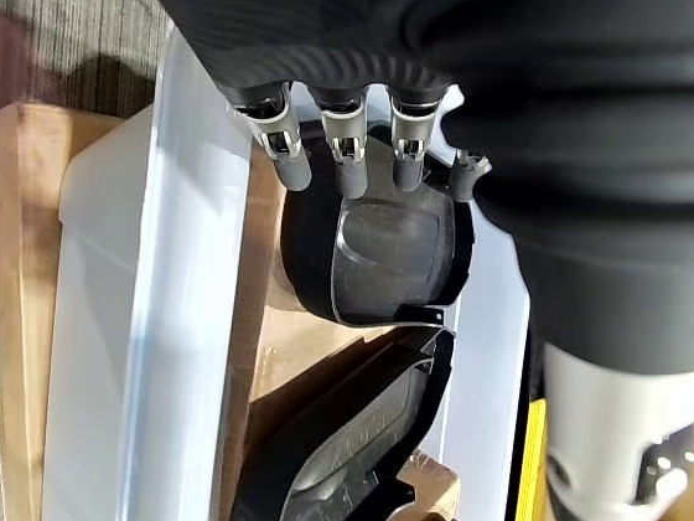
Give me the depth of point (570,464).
about 0.065 metres
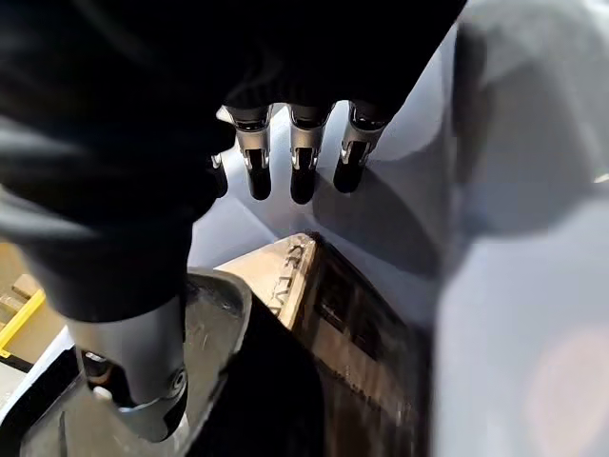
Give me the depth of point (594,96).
about 0.125 metres
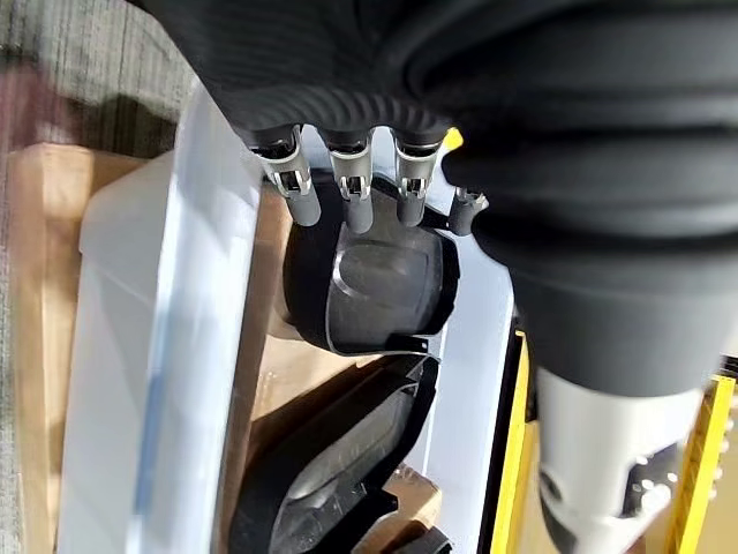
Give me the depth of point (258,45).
about 0.065 metres
